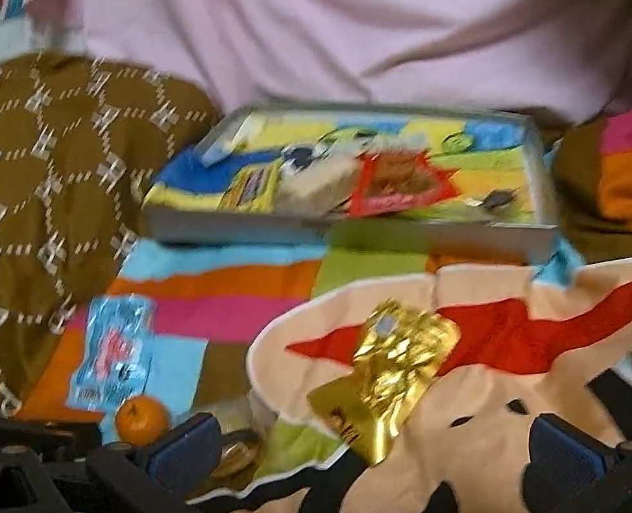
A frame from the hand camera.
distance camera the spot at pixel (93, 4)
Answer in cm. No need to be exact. 57
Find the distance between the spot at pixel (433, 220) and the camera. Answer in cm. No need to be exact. 34
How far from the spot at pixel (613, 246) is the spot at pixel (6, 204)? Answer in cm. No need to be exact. 54
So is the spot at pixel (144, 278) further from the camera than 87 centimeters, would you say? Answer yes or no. no
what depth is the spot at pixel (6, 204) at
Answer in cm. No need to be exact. 41
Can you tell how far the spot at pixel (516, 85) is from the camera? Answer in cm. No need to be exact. 50
